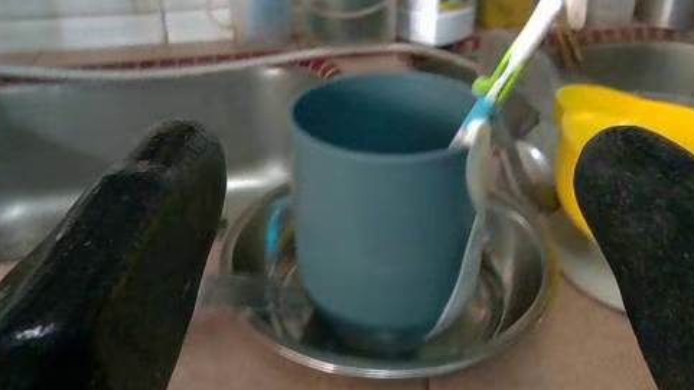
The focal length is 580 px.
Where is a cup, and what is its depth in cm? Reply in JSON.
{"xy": [383, 214], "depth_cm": 20.0}
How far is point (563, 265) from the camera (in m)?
0.28
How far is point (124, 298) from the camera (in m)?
0.06
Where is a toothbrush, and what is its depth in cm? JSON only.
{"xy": [498, 84], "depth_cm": 20.3}
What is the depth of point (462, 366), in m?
0.20
